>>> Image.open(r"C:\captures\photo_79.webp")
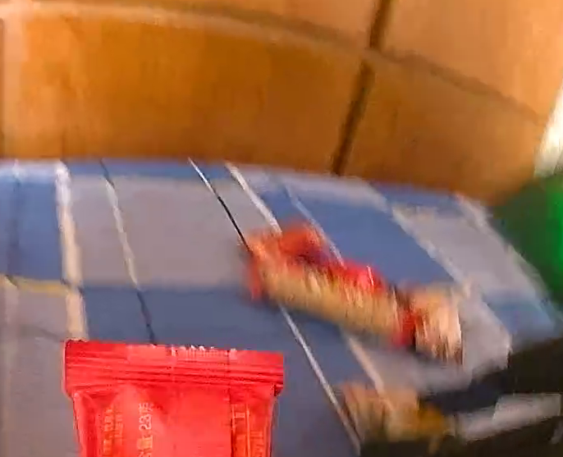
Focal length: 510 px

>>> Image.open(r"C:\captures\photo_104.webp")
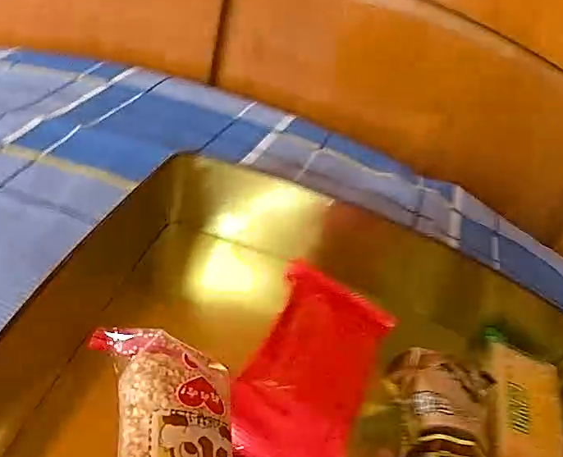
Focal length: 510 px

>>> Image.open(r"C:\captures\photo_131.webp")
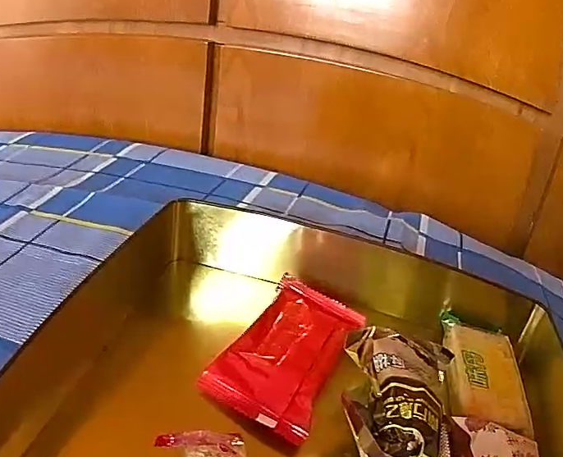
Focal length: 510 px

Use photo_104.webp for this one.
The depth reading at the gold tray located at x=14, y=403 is 17 centimeters.
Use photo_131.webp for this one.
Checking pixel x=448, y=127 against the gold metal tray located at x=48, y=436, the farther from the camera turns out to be pixel x=448, y=127.
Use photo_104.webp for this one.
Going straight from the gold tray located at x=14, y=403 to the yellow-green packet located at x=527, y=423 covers 25 centimeters.
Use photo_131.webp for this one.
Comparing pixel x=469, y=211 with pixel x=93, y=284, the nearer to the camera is pixel x=93, y=284.
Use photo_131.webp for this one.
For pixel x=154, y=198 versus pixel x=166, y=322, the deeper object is pixel x=154, y=198.
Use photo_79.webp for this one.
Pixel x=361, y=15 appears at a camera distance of 55 centimeters.
